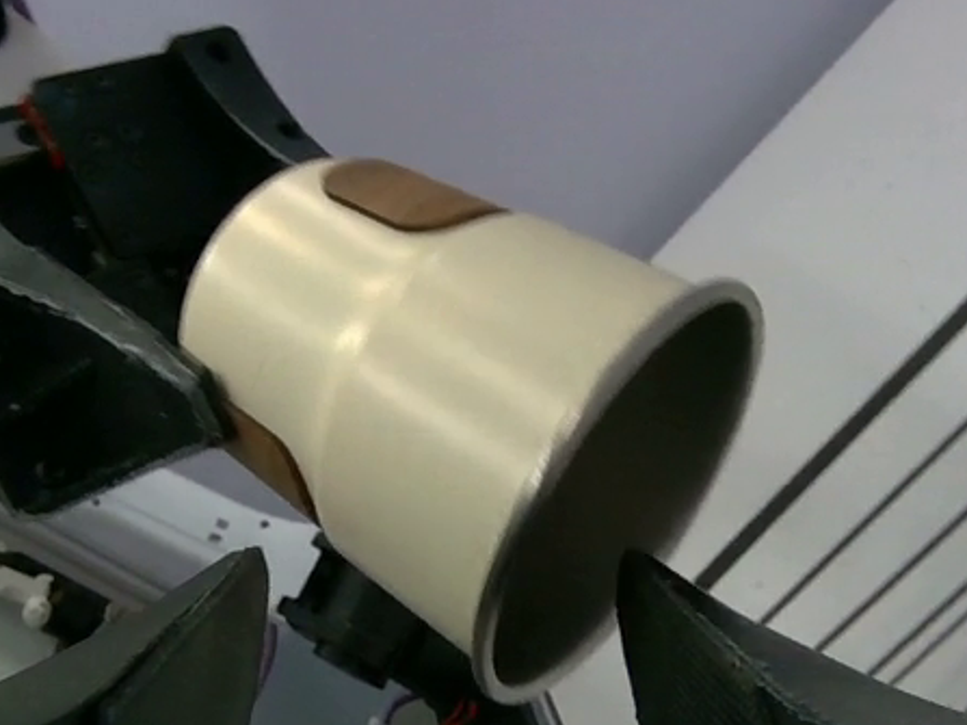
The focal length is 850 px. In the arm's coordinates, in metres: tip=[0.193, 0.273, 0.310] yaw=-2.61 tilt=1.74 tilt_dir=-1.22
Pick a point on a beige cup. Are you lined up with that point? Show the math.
Beige cup: at (498, 405)
Where the gripper would land if it went straight down: (437, 548)
Error right in the image ≈ 0.034 m
Error up in the image ≈ -0.017 m, ignoring height (the point only appears above the landing spot because of the viewpoint)
Image right, in the arm's axes = (cos(yaw), sin(yaw)) = (cos(-2.61), sin(-2.61)) = (-0.862, -0.507)
Image up, in the arm's axes = (-sin(yaw), cos(yaw)) = (0.507, -0.862)
Move = error right × image right + error up × image up = 0.034 × (-0.862, -0.507) + (-0.017) × (0.507, -0.862) = (-0.038, -0.003) m
Goal = tip + move = (0.193, 0.273) + (-0.038, -0.003) = (0.155, 0.270) m
Length of the move = √((-0.038)² + (-0.003)²) = 0.038 m
Lined up (within 0.02 m)? 0.038 ≥ 0.02, so no
